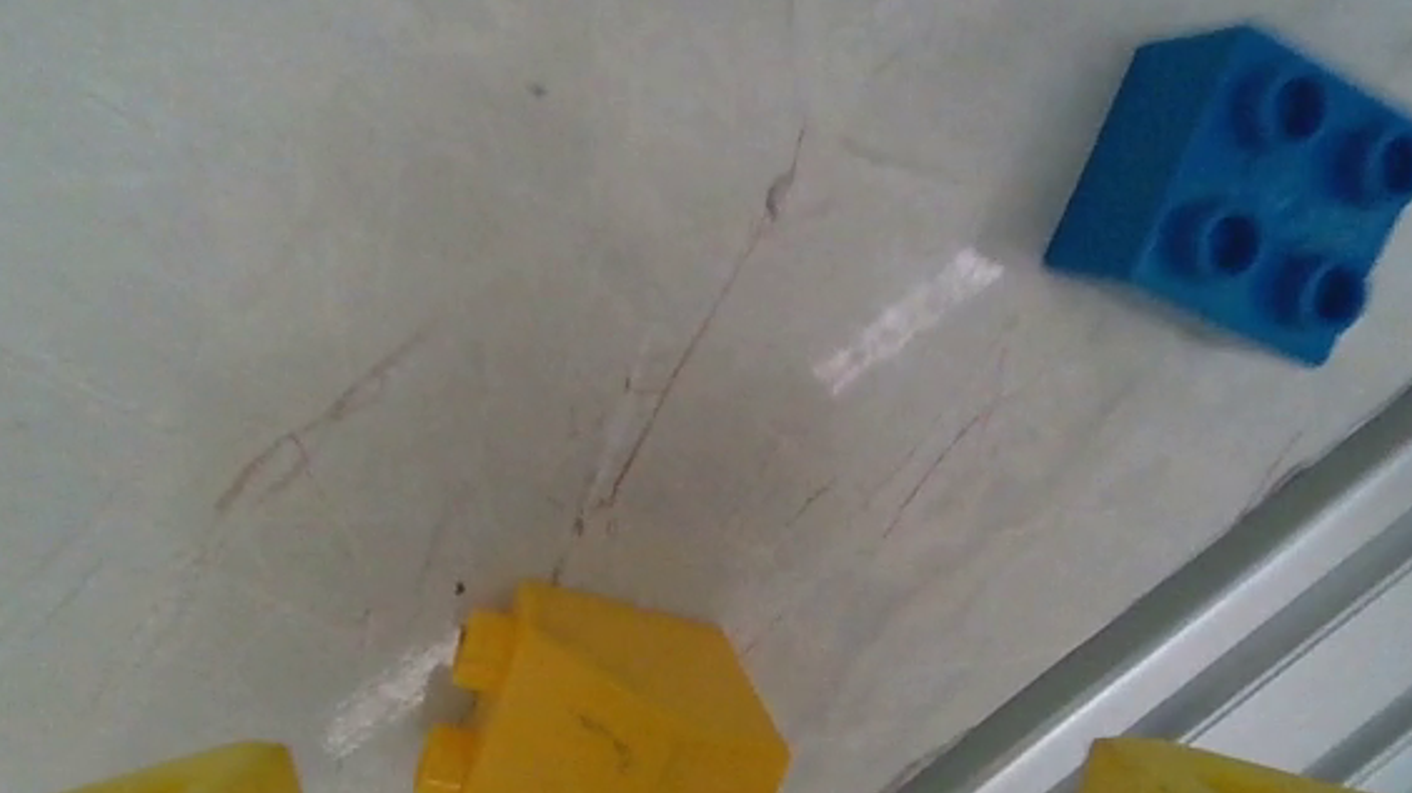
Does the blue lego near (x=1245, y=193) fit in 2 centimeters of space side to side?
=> No
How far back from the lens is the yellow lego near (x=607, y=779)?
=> Roughly 10.6 centimeters.
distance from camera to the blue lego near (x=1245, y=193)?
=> Approximately 11.4 centimeters.
